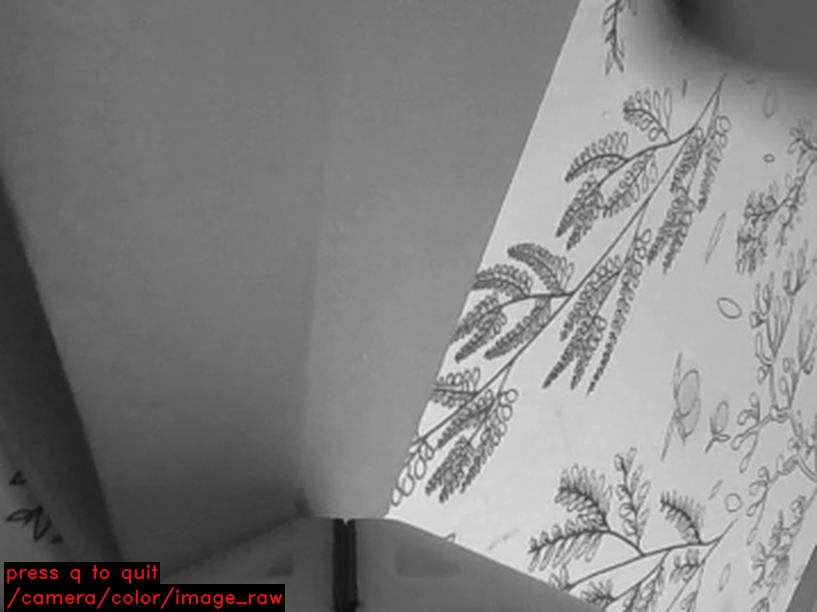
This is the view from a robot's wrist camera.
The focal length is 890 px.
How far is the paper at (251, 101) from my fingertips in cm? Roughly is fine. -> approximately 5 cm
